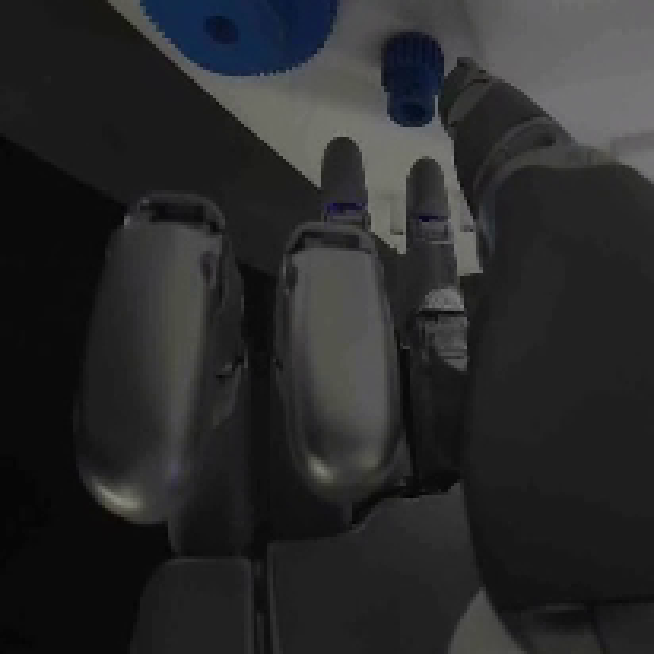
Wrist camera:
As far as I can tell, the spot at (271,226) is 30.6 cm from the camera.
The distance between the lens and the spot at (150,74) is 16.7 cm.
The depth of the spot at (268,134) is 19.3 cm.
From the viewpoint of this photo, the spot at (274,65) is 12.6 cm away.
